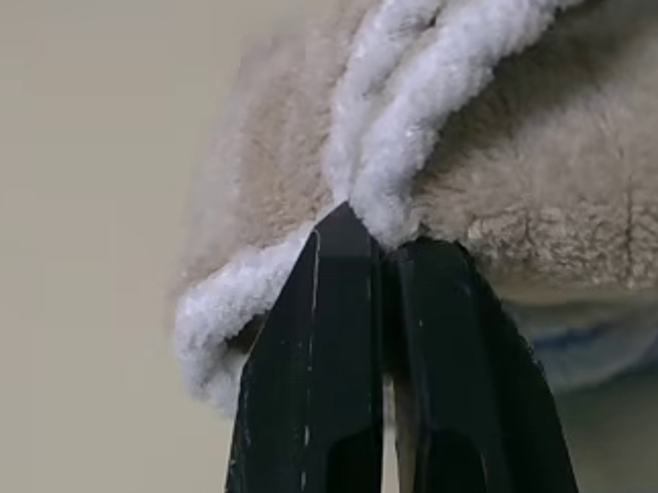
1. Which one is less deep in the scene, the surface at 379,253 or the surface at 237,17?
The surface at 379,253 is the nearer one.
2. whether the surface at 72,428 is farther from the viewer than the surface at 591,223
Yes.
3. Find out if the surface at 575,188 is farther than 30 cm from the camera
No.
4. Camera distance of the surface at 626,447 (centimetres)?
Its depth is about 19.8 cm.
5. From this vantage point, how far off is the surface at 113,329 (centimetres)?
It's about 29.0 cm away.
